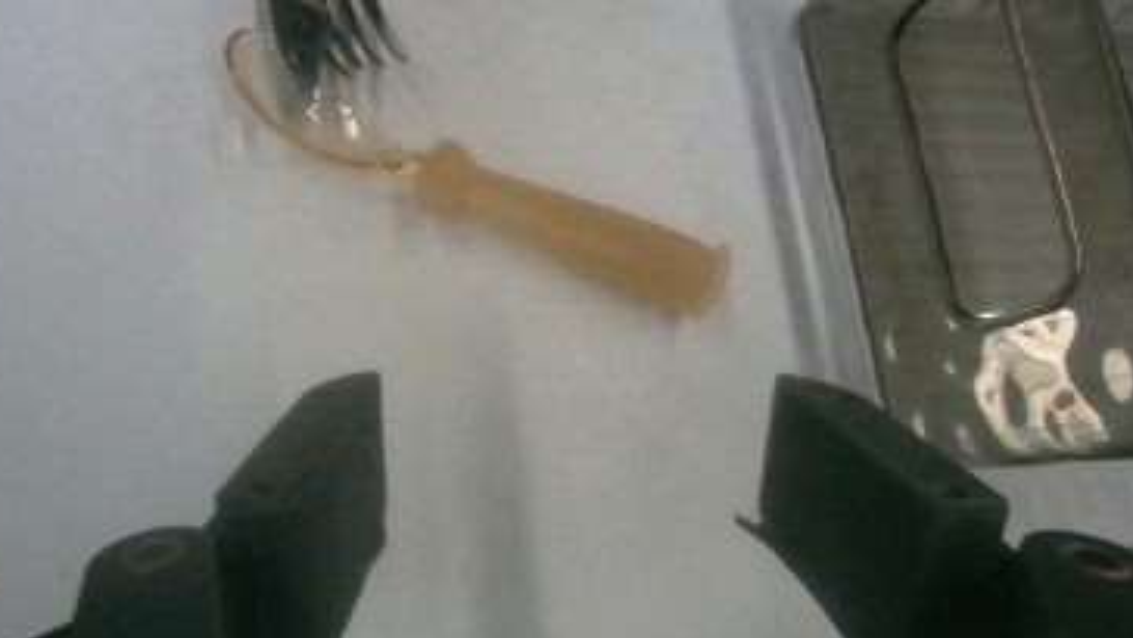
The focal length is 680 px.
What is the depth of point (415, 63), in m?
0.180
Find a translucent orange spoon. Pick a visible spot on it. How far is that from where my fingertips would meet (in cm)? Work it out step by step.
Where the fingertips would meet: at (566, 413), depth ≈ 11.2 cm
Translucent orange spoon: at (652, 259), depth ≈ 17.1 cm
Ahead = object depth - fingertip depth = 17.1 - 11.2 = 5.9 cm
Right of the fingertips ≈ 2.6 cm
Down from the fingertips ≈ -3.5 cm
Distance = √(ahead² + right² + down²) = √(5.9² + 2.6² + (-3.5)²) = 7.3 cm
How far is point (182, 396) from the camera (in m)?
0.150
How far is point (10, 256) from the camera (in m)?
0.146
